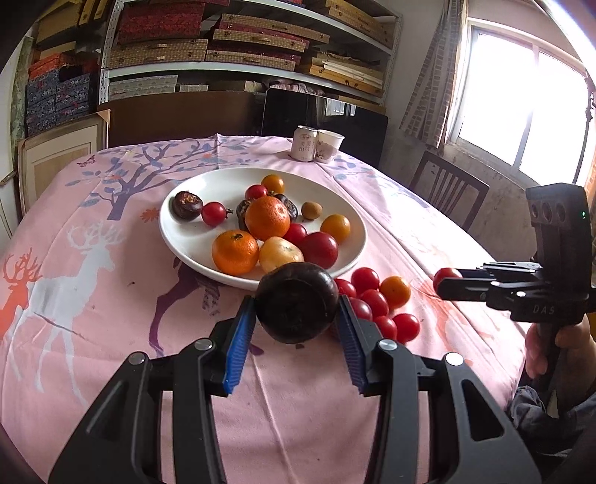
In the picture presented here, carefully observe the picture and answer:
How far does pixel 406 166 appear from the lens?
1493mm

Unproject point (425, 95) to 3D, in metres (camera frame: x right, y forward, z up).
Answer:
(0.910, 1.152, 1.047)

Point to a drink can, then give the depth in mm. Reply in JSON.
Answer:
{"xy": [304, 143], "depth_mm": 555}

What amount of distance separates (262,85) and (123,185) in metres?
1.24

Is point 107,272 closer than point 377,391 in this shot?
No

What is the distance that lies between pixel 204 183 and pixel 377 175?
1.477 ft

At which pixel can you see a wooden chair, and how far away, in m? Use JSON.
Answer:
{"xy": [451, 186], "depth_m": 0.827}

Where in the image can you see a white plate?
[179,238]

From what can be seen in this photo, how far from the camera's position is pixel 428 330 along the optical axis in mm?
206

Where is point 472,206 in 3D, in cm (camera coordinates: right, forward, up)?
(76.8, 76.2, 16.8)

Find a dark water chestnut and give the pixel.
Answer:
(297, 302)

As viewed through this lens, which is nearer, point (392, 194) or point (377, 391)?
point (377, 391)

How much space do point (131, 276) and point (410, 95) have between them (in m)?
1.90

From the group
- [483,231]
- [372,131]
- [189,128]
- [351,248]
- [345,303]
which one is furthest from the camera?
[372,131]

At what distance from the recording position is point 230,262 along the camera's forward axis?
19.5 cm

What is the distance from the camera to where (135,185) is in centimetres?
33.4

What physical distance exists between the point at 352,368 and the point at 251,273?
0.15 m

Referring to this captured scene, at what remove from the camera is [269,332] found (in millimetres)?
118

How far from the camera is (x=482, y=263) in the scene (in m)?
0.34

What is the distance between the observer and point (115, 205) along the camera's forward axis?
27.3 cm

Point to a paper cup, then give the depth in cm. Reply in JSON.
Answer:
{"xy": [329, 145], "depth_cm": 56.9}

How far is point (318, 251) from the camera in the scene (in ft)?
0.74
